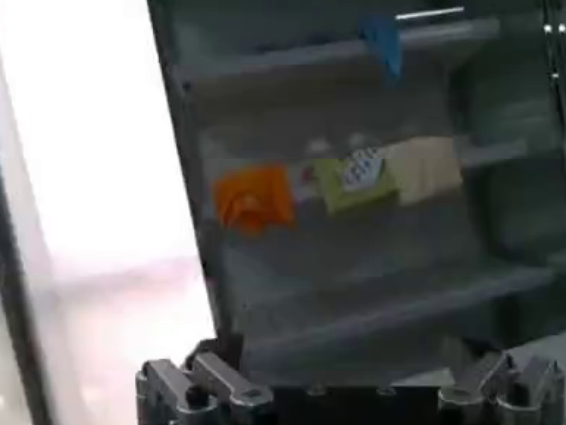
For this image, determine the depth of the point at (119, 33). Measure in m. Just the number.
1.70

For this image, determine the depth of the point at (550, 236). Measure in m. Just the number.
1.32

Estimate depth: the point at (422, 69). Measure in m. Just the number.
1.54

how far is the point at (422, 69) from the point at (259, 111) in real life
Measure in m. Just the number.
0.54

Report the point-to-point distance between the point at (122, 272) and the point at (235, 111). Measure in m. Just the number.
0.69

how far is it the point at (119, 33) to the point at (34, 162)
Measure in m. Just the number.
0.53

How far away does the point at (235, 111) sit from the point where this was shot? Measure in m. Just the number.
1.57

